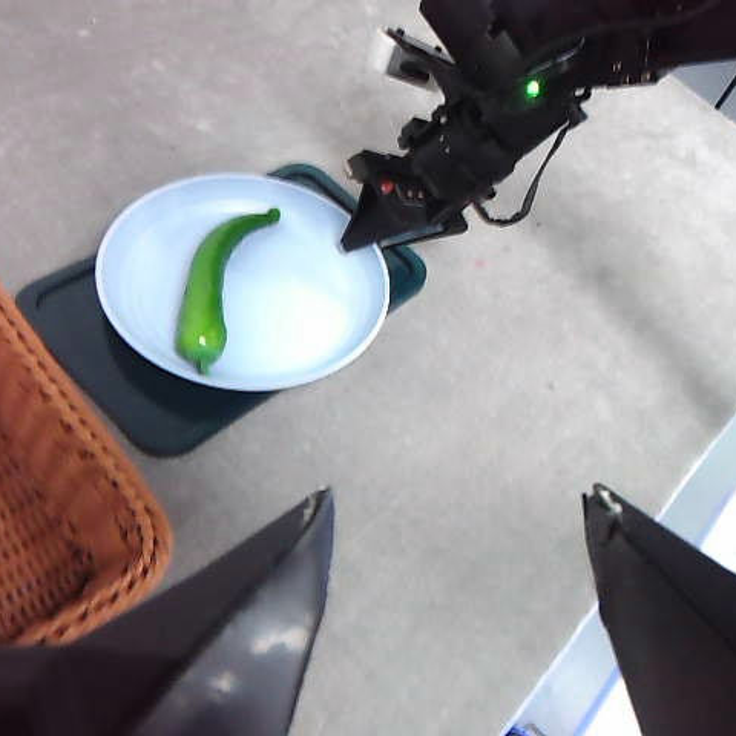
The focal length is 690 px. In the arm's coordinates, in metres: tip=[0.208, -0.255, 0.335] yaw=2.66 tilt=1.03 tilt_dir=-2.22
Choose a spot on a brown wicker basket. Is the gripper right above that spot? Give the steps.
Brown wicker basket: pixel (63, 528)
Spot straight below the gripper: below the image
Offset right in the image ≈ -0.151 m
Offset up in the image ≈ 0.115 m
Image right, in the arm's axes = (cos(yaw), sin(yaw)) = (cos(2.66), sin(2.66)) = (-0.886, 0.463)
Image up, in the arm's axes = (-sin(yaw), cos(yaw)) = (-0.463, -0.886)
Move = offset right × image right + offset up × image up = -0.151 × (-0.886, 0.463) + 0.115 × (-0.463, -0.886) = (0.081, -0.172) m
Target = tip + move = (0.208, -0.255) + (0.081, -0.172) = (0.289, -0.427) m
Length of the move = √(0.081² + (-0.172)²) = 0.190 m
Lined up (within 0.02 m)? 0.190 ≥ 0.02, so no
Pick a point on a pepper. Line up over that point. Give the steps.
Pepper: pixel (200, 344)
Spot straight below the gripper: below the image
Offset right in the image ≈ -0.106 m
Offset up in the image ≈ 0.247 m
Image right, in the arm's axes = (cos(yaw), sin(yaw)) = (cos(2.66), sin(2.66)) = (-0.886, 0.463)
Image up, in the arm's axes = (-sin(yaw), cos(yaw)) = (-0.463, -0.886)
Move = offset right × image right + offset up × image up = -0.106 × (-0.886, 0.463) + 0.247 × (-0.463, -0.886) = (-0.020, -0.268) m
Target = tip + move = (0.208, -0.255) + (-0.020, -0.268) = (0.188, -0.523) m
Length of the move = √((-0.020)² + (-0.268)²) = 0.269 m
Lined up before moving (within 0.02 m)? 0.269 ≥ 0.02, so no
